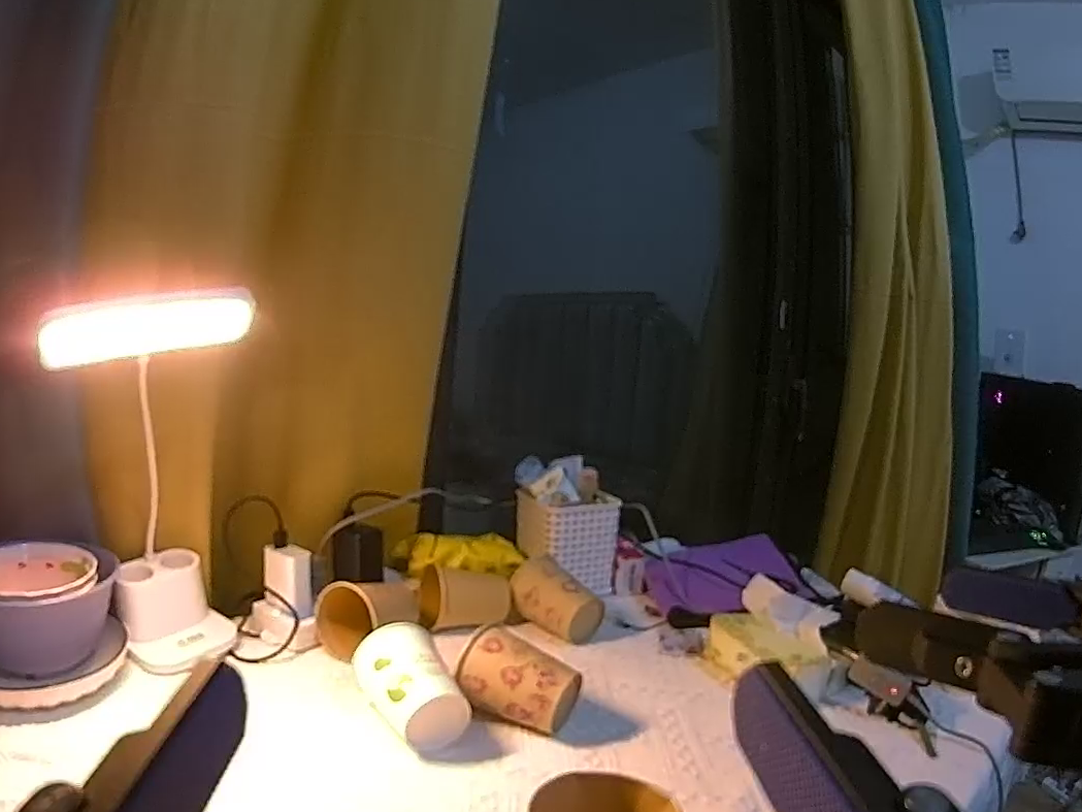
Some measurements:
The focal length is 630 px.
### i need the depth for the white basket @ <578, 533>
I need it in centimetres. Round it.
Approx. 71 cm

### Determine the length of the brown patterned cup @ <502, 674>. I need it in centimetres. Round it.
Approx. 9 cm

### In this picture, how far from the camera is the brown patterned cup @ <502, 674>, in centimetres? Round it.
Approx. 46 cm

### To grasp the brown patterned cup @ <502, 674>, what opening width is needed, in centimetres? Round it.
Approx. 6 cm

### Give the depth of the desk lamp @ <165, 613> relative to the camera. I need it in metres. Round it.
Approx. 0.51 m

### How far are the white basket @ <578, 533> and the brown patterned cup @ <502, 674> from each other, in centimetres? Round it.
Approx. 29 cm

